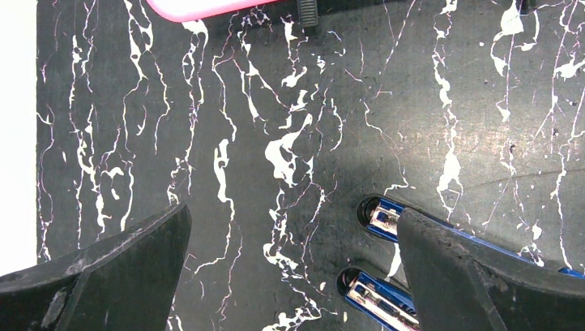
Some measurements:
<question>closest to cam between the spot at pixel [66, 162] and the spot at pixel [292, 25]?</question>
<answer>spot at pixel [292, 25]</answer>
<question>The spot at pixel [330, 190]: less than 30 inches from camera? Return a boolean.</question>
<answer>True</answer>
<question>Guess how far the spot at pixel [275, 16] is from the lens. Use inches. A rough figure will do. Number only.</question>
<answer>11</answer>
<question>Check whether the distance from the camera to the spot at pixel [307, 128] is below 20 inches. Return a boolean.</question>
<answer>True</answer>
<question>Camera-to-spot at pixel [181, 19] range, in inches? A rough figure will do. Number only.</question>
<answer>10</answer>
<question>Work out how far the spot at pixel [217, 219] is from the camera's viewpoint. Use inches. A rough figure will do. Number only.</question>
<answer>12</answer>
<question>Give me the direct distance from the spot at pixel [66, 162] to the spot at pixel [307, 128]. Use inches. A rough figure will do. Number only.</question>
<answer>9</answer>
